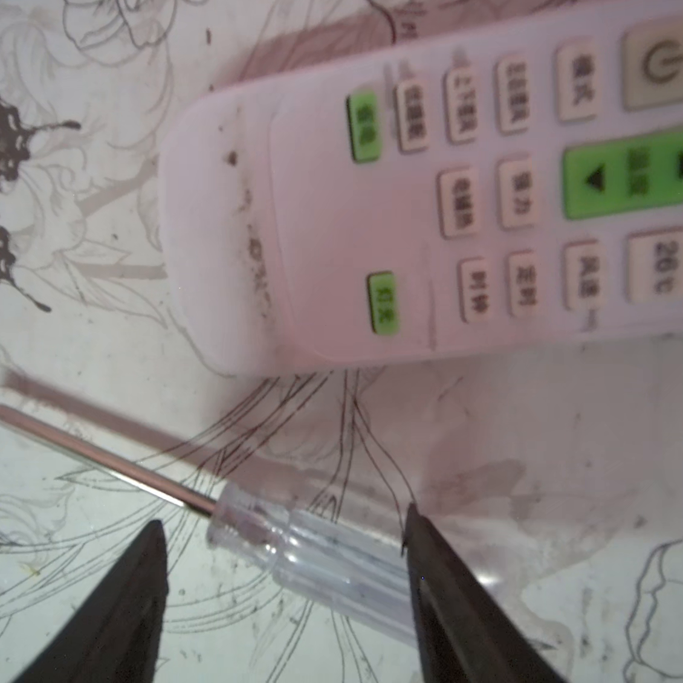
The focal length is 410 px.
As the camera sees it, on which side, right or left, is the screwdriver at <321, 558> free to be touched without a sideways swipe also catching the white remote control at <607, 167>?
left
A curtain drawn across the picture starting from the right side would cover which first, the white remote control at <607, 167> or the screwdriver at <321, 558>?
the white remote control
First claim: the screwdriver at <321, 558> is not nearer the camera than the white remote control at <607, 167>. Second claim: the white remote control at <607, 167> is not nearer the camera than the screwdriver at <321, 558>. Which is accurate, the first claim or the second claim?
the first claim
